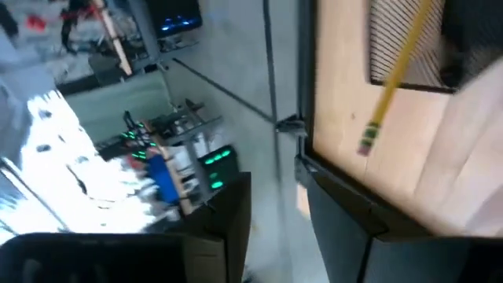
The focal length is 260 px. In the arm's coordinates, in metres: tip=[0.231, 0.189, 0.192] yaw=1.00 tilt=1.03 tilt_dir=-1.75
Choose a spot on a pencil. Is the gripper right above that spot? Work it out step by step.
Pencil: at (371, 133)
Where the gripper would land: (487, 77)
Error right in the picture ≈ -0.008 m
Error up in the picture ≈ -0.008 m
Picture right, in the arm's axes = (cos(yaw), sin(yaw)) = (cos(1.00), sin(1.00)) = (0.540, 0.841)
Picture up, in the arm's axes = (-sin(yaw), cos(yaw)) = (-0.841, 0.540)
Move = error right · picture right + error up · picture up = -0.008 · (0.540, 0.841) + (-0.008) · (-0.841, 0.540) = (0.002, -0.011) m
Target = tip + move = (0.231, 0.189) + (0.002, -0.011) = (0.233, 0.178) m
Distance to move = √(0.002² + (-0.011)²) = 0.011 m
Lined up (within 0.02 m)? 0.011 < 0.02, so yes
